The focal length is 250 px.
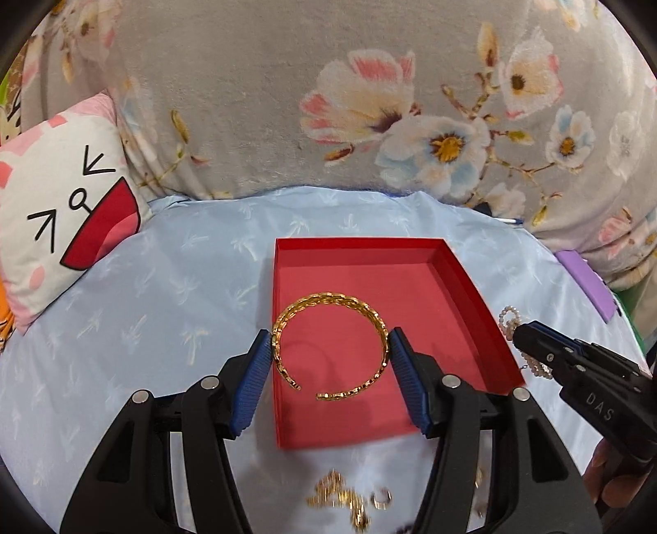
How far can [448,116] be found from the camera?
333 millimetres

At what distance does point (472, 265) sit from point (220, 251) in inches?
15.43

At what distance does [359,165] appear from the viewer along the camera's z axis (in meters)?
0.43

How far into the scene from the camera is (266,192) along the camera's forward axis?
46.6 centimetres

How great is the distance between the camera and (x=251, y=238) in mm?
363

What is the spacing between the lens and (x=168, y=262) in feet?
1.02

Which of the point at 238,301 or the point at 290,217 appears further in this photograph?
the point at 290,217

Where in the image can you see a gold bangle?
(331, 349)

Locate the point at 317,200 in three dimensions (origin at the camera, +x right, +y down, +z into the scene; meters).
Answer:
(-0.021, -0.119, 0.444)

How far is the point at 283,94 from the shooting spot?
31.7 centimetres

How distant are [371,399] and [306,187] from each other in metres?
0.38

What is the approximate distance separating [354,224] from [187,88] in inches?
14.38

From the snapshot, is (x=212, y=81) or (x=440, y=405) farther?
(x=212, y=81)

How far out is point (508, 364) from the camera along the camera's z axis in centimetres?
20.5

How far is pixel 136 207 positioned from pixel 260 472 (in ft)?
1.48

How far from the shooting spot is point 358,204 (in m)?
0.44

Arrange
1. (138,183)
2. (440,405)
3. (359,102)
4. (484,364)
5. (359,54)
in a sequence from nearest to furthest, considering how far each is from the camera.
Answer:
(440,405), (484,364), (359,54), (359,102), (138,183)

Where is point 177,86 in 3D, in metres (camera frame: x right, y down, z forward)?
(-0.245, -0.293, 0.275)
